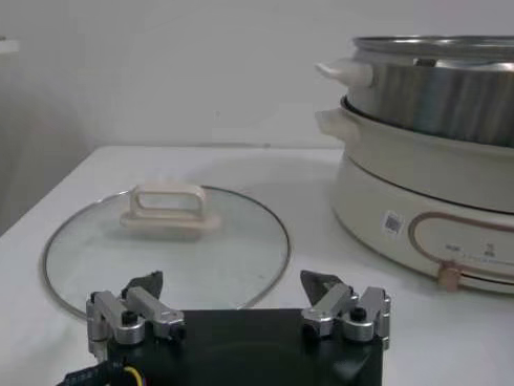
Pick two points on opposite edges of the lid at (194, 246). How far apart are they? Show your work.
True span ≈ 28.3 cm
Endpoints: (44, 254), (289, 241)
Apparent span = √((289 − 44)² + (254 − 241)²) = 245 px
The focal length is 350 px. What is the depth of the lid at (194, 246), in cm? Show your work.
Distance from the camera = focal length × true span / apparent span = 350 × 28.3 / 245 = 40.4 cm
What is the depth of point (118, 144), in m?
0.742
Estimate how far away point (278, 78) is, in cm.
66.3
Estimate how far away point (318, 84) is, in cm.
66.3
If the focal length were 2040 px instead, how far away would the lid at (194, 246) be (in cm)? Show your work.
Distance from the camera = focal length × true span / apparent span = 2040 × 28.3 / 245 = 235.6 cm
